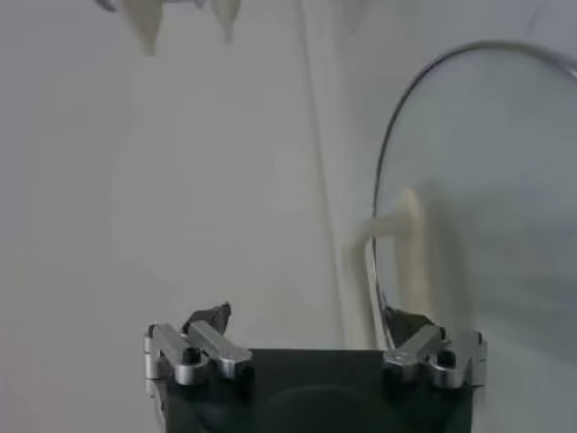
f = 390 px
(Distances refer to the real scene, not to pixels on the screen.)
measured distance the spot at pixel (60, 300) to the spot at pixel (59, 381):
10.9 centimeters.
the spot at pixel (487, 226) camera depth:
21.9 centimeters.
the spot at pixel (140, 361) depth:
54.1 centimeters.
